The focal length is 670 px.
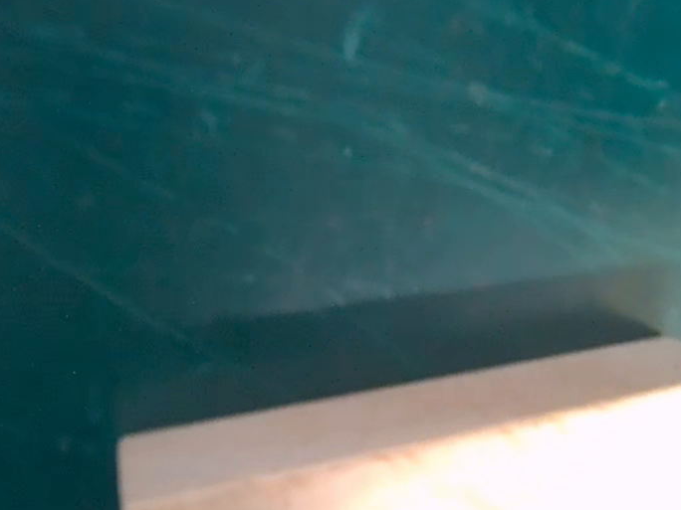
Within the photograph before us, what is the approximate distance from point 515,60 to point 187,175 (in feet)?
0.12

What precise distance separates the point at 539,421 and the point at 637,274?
3.1 cm

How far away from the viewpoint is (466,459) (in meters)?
0.07

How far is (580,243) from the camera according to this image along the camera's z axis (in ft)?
0.28

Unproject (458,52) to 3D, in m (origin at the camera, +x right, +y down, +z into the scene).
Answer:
(0.013, -0.020, 0.074)

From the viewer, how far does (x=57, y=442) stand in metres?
0.07

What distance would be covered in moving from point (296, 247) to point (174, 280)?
0.043 feet

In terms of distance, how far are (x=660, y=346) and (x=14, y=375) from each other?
0.252ft

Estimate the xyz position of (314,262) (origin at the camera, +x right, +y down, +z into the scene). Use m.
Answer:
(-0.003, 0.001, 0.074)

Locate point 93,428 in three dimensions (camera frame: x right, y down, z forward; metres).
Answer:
(-0.026, 0.017, 0.070)

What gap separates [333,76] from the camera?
0.232 feet

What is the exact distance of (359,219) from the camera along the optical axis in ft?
0.24

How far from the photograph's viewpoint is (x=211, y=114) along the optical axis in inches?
2.67

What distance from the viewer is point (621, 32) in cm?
8.0

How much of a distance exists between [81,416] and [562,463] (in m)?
0.05

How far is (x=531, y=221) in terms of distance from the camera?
0.268 feet

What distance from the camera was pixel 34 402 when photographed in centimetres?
6.8
